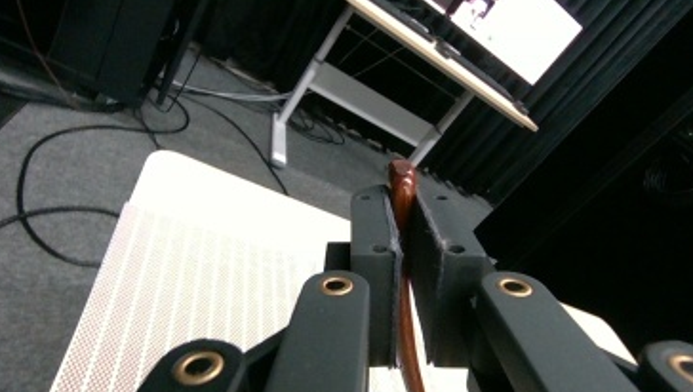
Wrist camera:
**How far apart are the bright glowing monitor screen located at column 518, row 12 and the spot at column 145, row 35 in real space, point to point?**
158 cm

**distance camera the spot at column 98, row 259**
105 cm

**I'm trying to figure out if the spot at column 94, row 4 or the bright glowing monitor screen located at column 518, row 12 is closer to the camera. Which?**
the spot at column 94, row 4

**Out of the spot at column 145, row 35 and the spot at column 652, row 14, which is closer in?**
the spot at column 145, row 35

**Camera-wise, the spot at column 320, row 109 or the spot at column 46, row 377, which is closer?**
the spot at column 46, row 377

**Distance from the spot at column 94, row 4 to the spot at column 98, row 259?**
77 cm

**the depth at the spot at column 320, row 99?**
240 cm

